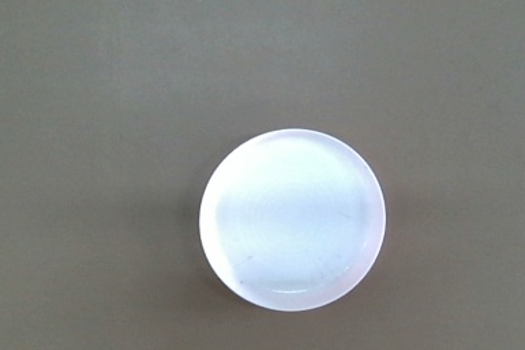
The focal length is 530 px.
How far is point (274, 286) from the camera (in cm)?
55.2
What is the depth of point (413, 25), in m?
0.509
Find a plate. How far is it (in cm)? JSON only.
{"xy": [293, 209], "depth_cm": 53.9}
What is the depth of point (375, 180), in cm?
51.9
